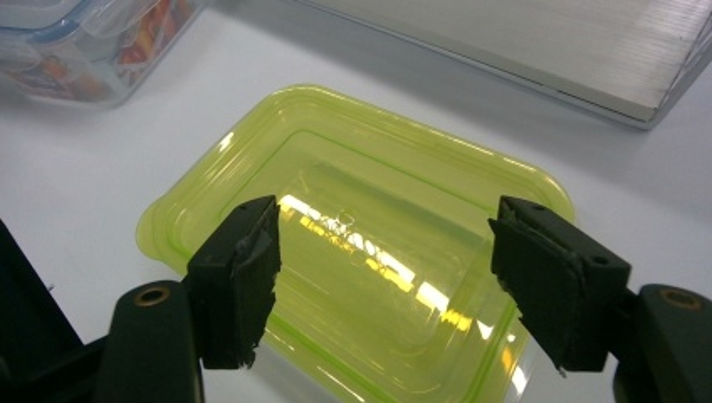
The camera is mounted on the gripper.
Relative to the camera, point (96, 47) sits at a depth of 24.0 cm.
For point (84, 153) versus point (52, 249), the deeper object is point (84, 153).
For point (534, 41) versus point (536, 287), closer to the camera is point (536, 287).
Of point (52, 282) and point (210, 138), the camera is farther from point (210, 138).
